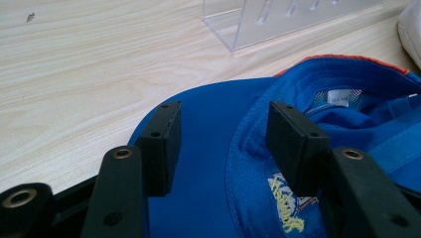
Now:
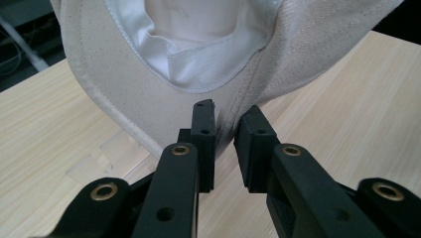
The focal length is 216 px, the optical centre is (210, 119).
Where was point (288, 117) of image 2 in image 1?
[386, 25]
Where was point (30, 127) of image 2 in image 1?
out of view
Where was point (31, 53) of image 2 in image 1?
out of view
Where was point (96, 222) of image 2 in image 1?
on the gripper
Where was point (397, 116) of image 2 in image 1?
out of view
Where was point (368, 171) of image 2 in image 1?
out of view
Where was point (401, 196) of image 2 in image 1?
on the gripper
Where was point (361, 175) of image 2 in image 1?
out of view
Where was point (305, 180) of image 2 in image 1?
on the gripper
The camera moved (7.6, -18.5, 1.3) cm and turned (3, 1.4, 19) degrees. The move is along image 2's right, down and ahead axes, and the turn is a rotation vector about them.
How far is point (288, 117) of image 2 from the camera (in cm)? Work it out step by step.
Match in image 1: (386, 25)
Lens distortion: small
Corrected for the turn = (386, 25) rotated by (-3, -1.4, -19) degrees = (337, -9)
Parallax in y = -9 - 117 = -126 px
Pixels from centre = -9 - 119 = -128 px
Depth = (focal length · move down - pixels from centre · move ahead) / parallax = (216 · (-18.5) - (-128) · 1.3) / (-126) = (-3996 - (-166.4)) / (-126) = -3829.6 / (-126) = 30.4 cm
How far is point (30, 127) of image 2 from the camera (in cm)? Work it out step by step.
Match in image 1: out of view, so can't triangulate
Depth ≈ 31.4 cm
